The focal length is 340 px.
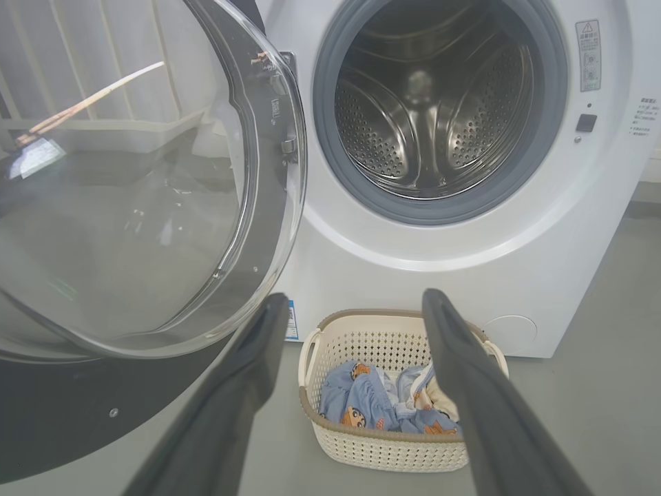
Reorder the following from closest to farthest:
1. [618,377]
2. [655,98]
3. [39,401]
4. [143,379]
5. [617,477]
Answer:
[39,401]
[143,379]
[655,98]
[617,477]
[618,377]

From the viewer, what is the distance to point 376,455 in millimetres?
457

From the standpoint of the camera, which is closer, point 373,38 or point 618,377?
point 373,38

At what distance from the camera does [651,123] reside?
0.386 meters

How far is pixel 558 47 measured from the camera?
1.237 ft

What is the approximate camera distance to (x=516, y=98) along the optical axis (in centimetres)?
43.2

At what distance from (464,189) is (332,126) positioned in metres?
0.223

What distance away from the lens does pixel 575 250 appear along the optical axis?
19.64 inches

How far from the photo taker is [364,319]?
24.18 inches

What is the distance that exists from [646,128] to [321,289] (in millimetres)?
530

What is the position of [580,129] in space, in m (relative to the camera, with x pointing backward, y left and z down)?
(-0.422, -0.334, -0.159)

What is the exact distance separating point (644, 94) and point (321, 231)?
46.8cm

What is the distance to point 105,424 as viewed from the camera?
0.928 ft

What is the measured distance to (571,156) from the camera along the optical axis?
17.38 inches

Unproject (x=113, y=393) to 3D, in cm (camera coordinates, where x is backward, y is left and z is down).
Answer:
(-28.6, 17.2, 11.5)

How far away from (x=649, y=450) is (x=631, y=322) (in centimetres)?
34.1

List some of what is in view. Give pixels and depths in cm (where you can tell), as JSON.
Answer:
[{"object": "door", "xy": [97, 207]}, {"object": "basket", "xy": [392, 448], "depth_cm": 44.0}]
